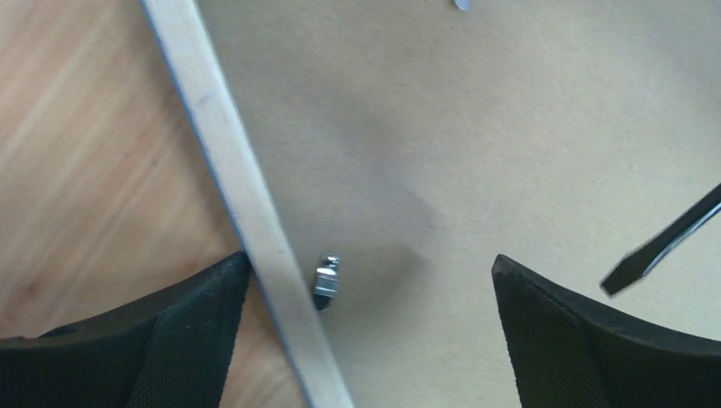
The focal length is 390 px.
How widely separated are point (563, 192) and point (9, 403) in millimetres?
227

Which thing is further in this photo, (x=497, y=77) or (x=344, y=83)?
(x=497, y=77)

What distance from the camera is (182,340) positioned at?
0.096 metres

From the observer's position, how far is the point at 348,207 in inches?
6.43

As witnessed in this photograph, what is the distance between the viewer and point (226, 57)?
0.144 m

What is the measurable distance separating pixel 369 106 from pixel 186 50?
0.071 metres

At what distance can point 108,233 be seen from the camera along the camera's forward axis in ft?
0.460

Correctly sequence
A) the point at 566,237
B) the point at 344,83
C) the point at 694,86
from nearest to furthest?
the point at 344,83, the point at 566,237, the point at 694,86

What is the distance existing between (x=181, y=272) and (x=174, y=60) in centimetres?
7.5

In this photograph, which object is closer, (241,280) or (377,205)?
(241,280)

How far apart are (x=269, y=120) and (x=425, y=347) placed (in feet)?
0.408

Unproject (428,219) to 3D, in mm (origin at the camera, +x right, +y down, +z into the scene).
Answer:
(31, 7, 177)

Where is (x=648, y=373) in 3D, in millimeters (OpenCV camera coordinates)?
(48, 28, 62)

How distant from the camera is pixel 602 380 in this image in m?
0.075

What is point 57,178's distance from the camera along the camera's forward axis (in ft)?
0.442

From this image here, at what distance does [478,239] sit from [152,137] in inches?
5.71

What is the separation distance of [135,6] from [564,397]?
180 mm

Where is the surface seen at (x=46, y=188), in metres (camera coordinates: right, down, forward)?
(-0.105, -0.005, 0.133)

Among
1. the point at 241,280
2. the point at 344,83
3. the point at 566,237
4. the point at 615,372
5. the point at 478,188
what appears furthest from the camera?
the point at 566,237

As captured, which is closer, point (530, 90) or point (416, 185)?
point (416, 185)

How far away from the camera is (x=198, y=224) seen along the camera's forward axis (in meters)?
0.150

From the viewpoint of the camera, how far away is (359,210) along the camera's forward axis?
16.5 centimetres

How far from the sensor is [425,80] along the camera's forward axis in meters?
0.176
